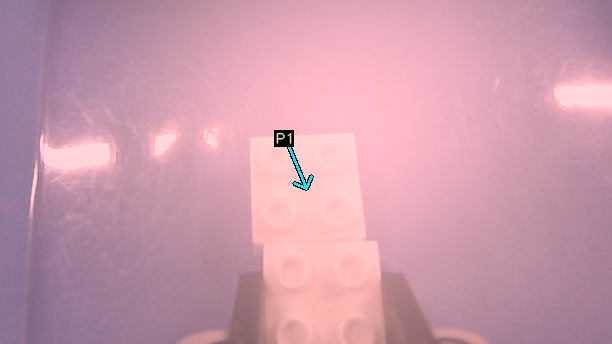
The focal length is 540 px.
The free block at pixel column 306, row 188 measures 3.2 cm across.
